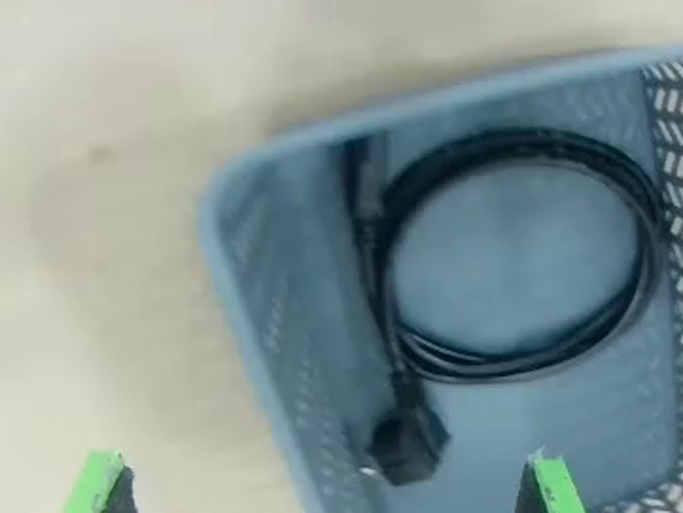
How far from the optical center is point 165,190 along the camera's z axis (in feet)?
1.103

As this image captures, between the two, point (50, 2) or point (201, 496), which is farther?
point (201, 496)

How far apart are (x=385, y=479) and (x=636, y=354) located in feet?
0.534

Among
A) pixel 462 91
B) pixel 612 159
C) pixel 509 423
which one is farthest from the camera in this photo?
pixel 509 423

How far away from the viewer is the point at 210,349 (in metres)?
0.364

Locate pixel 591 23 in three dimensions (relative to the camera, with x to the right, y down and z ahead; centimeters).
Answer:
(12.4, -11.9, 31.9)

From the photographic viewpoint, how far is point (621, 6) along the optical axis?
0.317 meters

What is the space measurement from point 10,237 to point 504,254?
10.28 inches

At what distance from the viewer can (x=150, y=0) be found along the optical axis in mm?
307

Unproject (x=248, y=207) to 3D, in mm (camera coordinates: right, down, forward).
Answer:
(-38, -20, 278)

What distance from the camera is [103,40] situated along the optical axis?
0.312 m

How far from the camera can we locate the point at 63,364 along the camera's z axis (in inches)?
14.27

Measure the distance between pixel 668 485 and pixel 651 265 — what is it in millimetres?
164

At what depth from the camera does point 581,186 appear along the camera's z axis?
0.341 meters

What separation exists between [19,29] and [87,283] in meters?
0.136

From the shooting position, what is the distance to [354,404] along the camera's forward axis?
371 mm

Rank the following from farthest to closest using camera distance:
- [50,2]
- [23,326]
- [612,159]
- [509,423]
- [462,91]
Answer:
[509,423] → [23,326] → [612,159] → [50,2] → [462,91]

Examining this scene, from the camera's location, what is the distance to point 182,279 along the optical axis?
35.1 cm

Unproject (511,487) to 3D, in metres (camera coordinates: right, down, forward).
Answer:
(0.104, 0.142, 0.399)

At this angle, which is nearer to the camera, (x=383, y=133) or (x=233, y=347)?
(x=383, y=133)

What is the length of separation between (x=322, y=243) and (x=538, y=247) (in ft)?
0.369

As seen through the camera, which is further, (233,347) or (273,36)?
(233,347)

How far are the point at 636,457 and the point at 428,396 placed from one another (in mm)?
149
